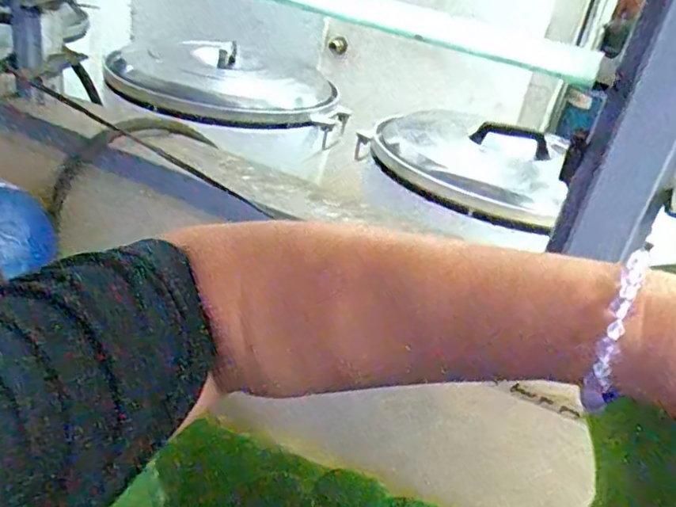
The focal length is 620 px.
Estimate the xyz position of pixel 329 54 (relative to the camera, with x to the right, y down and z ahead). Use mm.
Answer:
(-31, -736, 2282)

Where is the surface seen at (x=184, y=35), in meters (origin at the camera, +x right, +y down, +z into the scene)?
(-0.316, -0.450, 1.274)

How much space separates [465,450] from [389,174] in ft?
1.56

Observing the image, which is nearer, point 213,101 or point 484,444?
point 484,444

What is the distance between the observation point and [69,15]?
139.9 centimetres

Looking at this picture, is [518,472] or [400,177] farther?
[400,177]

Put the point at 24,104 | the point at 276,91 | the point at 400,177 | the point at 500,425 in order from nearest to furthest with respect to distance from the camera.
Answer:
the point at 500,425
the point at 24,104
the point at 400,177
the point at 276,91

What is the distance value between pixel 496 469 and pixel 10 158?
75.2cm

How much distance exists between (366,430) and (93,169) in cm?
49.6

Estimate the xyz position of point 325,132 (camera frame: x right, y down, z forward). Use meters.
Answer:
(-0.024, -0.232, 1.185)

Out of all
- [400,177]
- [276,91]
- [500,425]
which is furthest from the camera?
[276,91]

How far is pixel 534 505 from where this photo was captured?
73.6 centimetres

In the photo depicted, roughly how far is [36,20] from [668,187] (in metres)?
0.80

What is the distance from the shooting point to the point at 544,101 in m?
2.00

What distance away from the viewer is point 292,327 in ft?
0.96

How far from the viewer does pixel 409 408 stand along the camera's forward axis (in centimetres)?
74.0

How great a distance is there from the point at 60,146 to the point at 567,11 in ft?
5.68

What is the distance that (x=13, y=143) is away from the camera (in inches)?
32.41

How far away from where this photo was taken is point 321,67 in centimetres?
235.8

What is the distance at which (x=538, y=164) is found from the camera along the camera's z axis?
1.10 meters

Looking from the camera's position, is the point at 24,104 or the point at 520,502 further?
the point at 24,104

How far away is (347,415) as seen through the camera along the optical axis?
761mm

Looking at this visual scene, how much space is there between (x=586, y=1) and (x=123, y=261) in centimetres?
206.8
